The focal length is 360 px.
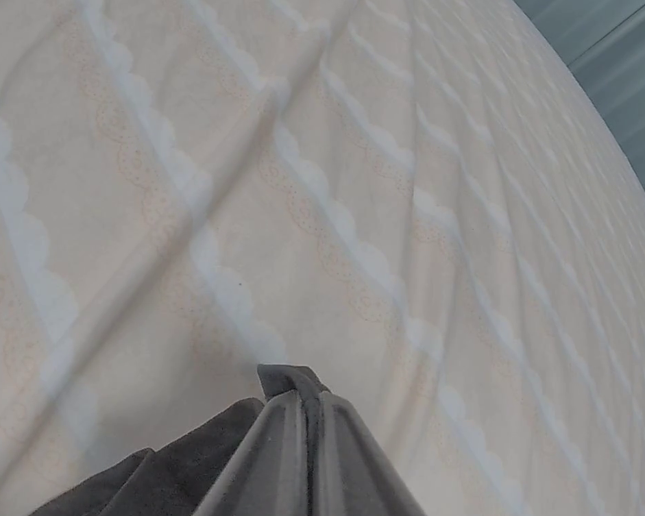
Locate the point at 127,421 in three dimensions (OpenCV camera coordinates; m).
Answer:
(-0.073, 0.064, 0.120)

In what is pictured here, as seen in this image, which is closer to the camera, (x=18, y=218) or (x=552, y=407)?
(x=18, y=218)

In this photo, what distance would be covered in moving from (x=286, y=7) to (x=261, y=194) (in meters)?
0.189

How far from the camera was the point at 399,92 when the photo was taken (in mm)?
277

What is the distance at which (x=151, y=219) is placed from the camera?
15.0 centimetres

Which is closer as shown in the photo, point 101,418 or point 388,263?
point 101,418

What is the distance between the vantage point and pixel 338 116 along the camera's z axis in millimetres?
232

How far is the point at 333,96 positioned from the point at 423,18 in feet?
0.886

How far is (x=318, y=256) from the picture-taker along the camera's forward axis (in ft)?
0.611

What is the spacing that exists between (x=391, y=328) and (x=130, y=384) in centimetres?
13.1

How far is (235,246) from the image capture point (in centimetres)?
16.6

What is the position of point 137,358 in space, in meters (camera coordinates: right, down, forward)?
(-0.072, 0.041, 0.129)

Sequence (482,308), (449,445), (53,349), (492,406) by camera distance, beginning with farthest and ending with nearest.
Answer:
(482,308) → (492,406) → (449,445) → (53,349)

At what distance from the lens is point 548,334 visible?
0.275 metres

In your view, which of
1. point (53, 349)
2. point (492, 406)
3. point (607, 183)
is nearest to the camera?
point (53, 349)

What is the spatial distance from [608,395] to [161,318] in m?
0.419

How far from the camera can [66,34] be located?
15.2cm

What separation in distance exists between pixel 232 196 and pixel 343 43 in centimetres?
19.2

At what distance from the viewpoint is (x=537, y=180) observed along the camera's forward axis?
367 mm

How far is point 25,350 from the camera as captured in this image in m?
0.108

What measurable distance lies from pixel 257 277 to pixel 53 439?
109 millimetres

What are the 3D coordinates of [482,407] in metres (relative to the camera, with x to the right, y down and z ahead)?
(0.102, 0.097, 0.212)

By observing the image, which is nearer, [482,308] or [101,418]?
[101,418]
